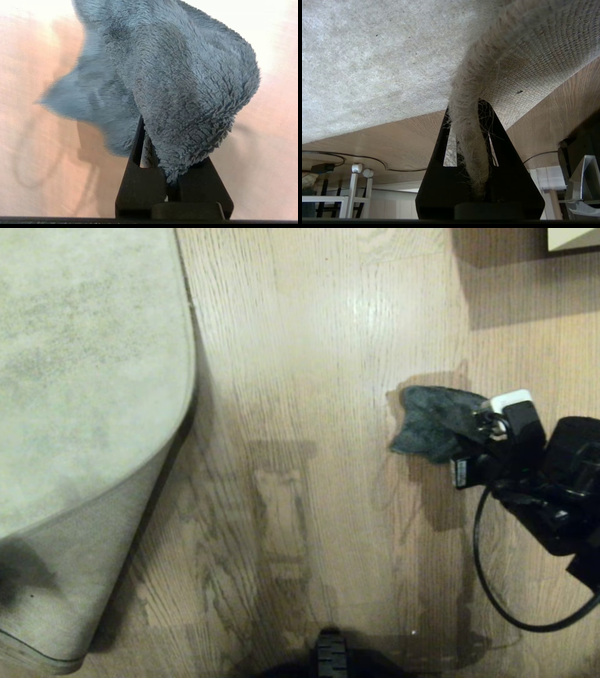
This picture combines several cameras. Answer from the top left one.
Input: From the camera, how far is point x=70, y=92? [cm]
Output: 16.3 centimeters
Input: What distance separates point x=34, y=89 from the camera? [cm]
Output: 17.9 centimeters
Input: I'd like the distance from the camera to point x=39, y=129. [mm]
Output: 194 millimeters
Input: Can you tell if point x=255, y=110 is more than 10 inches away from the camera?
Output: no
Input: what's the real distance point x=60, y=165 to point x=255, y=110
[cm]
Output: 20.0 centimeters
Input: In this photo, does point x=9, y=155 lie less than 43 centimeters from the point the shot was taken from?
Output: yes
